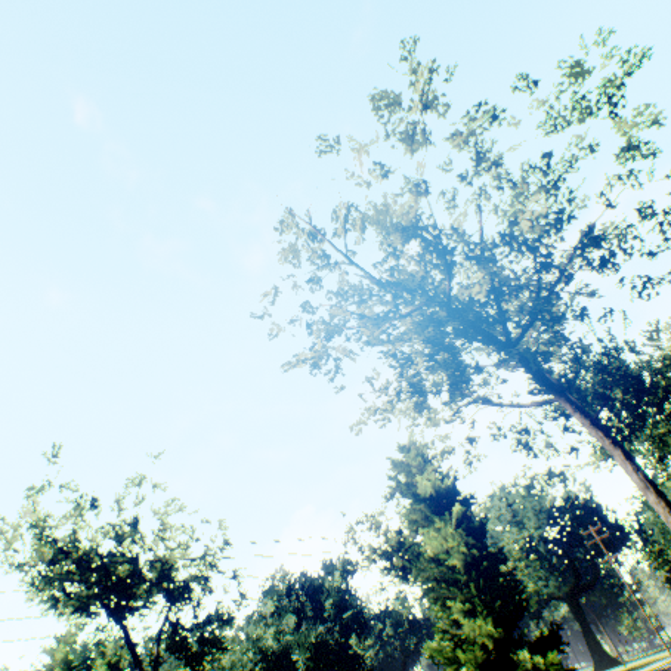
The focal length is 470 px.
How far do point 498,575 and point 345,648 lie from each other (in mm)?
50567

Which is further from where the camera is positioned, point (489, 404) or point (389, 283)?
point (489, 404)

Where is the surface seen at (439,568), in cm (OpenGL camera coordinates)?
(559, -1260, -2595)

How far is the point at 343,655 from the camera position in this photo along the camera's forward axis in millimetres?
60553

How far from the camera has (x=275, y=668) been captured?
6044 centimetres

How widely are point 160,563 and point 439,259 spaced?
93.4 feet

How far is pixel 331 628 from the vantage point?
64.8 m

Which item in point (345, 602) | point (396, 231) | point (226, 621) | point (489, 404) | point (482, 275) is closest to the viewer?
point (482, 275)

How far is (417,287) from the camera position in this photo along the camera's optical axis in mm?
18944

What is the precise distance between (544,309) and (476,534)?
15.3 meters

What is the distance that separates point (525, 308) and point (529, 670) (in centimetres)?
1687

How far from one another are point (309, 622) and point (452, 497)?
161 ft

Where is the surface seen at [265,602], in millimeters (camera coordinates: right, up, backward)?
(-11109, -41617, -73449)

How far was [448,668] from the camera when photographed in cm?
2288

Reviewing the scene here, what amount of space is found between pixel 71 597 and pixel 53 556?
365cm

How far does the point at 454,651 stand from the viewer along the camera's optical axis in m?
24.0

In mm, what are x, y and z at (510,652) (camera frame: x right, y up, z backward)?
(8654, -15756, -23995)

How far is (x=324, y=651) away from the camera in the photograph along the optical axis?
5827 centimetres

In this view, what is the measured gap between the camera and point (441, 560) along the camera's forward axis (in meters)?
26.2

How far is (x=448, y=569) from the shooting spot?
25994mm

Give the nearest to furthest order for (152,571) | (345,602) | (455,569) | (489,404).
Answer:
1. (489,404)
2. (455,569)
3. (152,571)
4. (345,602)

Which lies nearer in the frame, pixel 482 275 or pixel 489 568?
pixel 482 275

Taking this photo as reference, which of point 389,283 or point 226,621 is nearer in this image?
point 389,283
